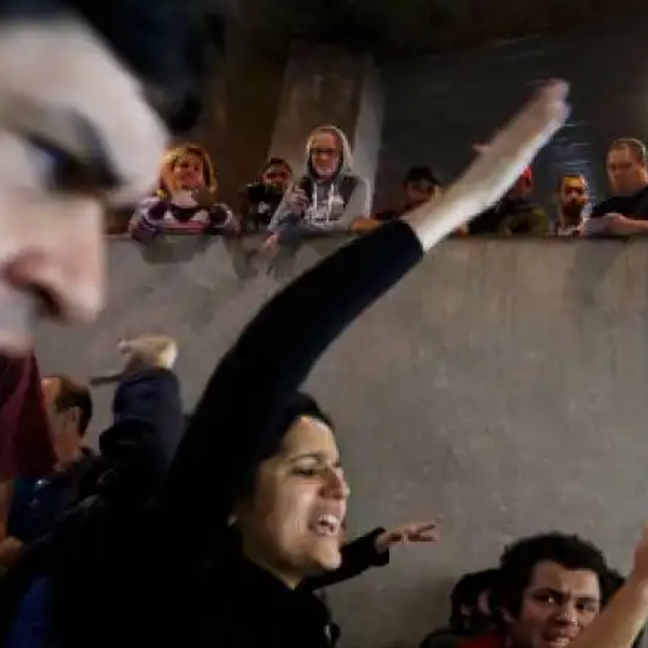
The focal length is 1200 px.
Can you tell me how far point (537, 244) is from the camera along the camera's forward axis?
2839mm

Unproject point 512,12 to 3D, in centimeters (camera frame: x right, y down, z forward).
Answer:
(78, -129, 501)

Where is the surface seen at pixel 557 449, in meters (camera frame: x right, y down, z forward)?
(0.50, 0.27, 2.59)

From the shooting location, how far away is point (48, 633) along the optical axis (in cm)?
100

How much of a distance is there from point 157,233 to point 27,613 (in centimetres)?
202

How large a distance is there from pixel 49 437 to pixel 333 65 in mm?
4214

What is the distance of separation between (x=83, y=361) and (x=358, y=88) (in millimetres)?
2757

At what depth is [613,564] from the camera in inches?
97.5

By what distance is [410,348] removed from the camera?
108 inches

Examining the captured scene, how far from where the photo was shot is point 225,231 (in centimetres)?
297

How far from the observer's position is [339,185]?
3.24m

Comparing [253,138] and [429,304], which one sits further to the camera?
[253,138]

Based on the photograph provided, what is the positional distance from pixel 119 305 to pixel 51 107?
8.19 ft

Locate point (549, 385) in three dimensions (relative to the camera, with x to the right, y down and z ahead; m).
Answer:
(0.49, 0.13, 2.67)

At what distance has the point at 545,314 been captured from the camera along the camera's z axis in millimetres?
2745

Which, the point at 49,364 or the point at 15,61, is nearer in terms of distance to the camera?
the point at 15,61

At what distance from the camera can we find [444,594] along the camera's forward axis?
96.7 inches

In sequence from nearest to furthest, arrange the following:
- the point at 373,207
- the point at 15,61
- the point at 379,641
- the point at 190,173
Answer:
the point at 15,61 < the point at 379,641 < the point at 190,173 < the point at 373,207

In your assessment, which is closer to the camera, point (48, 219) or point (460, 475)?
point (48, 219)

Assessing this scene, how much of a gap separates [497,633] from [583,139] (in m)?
3.37

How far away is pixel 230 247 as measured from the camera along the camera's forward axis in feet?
9.66

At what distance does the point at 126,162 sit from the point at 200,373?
90.5 inches

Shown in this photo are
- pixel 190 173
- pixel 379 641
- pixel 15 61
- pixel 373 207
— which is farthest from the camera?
pixel 373 207
